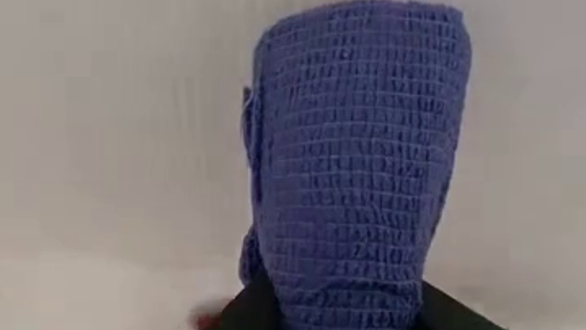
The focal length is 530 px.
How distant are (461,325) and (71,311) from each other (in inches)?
7.52

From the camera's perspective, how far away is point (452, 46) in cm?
9.3

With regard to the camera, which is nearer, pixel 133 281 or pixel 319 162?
pixel 319 162

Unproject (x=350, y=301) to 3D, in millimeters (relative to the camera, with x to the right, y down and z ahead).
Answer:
(9, 21, 82)

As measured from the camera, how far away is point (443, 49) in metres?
0.092

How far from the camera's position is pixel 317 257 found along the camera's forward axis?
8.4 cm

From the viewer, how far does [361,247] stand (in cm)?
8.3

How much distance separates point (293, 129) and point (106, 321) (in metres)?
0.167

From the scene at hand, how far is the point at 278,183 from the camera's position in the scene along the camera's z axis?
92 millimetres

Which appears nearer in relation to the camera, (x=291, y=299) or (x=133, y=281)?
(x=291, y=299)

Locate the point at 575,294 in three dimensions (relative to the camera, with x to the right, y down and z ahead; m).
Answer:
(0.125, 0.058, 0.234)

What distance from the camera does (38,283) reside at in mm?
224

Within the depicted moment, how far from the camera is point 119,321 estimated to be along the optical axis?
22.0 cm

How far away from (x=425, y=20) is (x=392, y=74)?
1.2cm

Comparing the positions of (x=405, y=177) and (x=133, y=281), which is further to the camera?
(x=133, y=281)

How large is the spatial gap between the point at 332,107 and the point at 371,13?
0.057 ft

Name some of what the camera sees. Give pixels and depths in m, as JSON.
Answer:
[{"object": "blue woven roll", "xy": [356, 205], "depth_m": 0.084}]

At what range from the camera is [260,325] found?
0.252 ft
